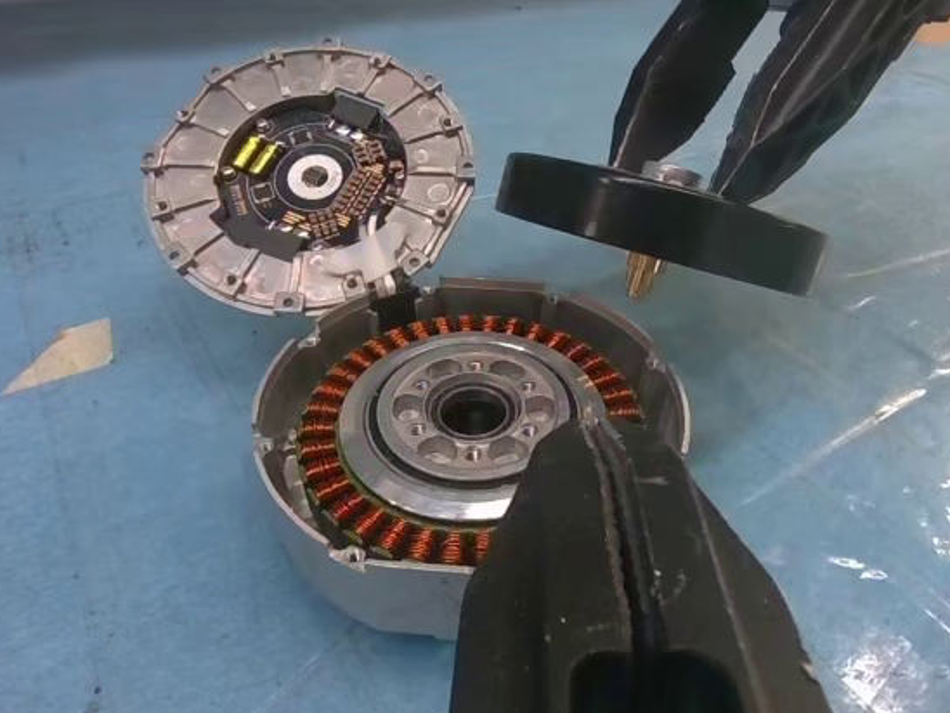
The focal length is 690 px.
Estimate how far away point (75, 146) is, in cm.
31.9
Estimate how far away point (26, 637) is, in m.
0.141
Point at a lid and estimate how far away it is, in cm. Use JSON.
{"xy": [312, 179], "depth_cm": 19.7}
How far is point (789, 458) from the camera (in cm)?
18.8
